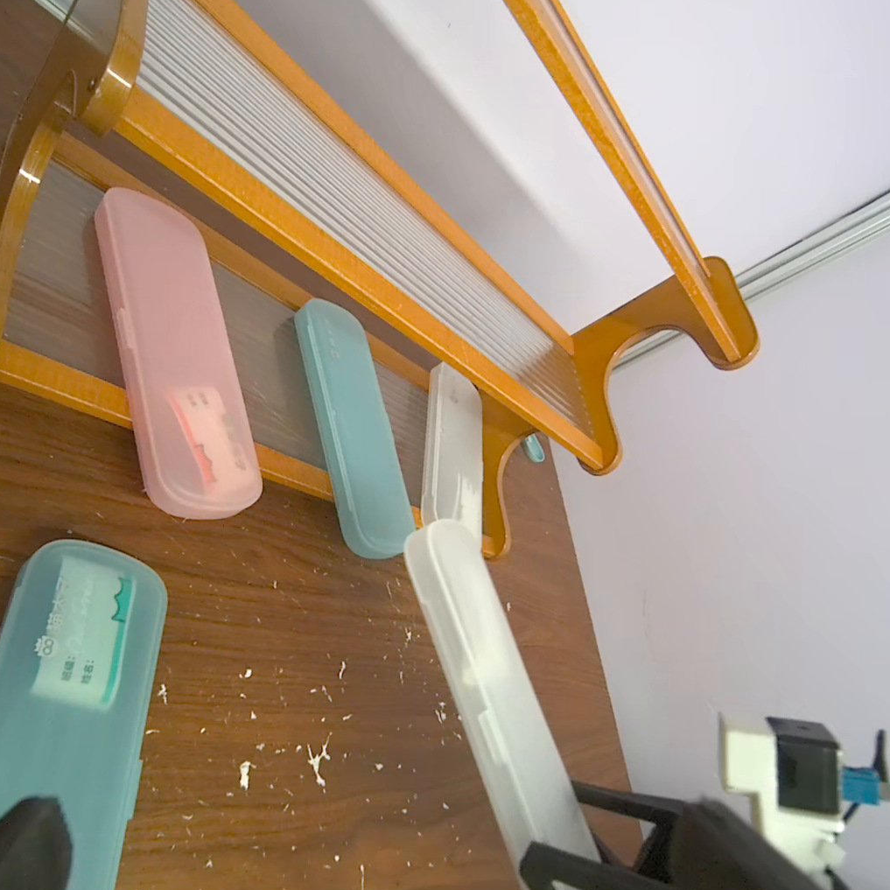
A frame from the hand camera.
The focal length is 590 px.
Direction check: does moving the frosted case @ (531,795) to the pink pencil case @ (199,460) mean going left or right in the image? left
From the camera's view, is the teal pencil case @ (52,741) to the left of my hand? yep
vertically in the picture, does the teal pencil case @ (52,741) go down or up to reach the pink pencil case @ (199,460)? up
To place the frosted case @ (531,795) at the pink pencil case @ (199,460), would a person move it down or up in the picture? up
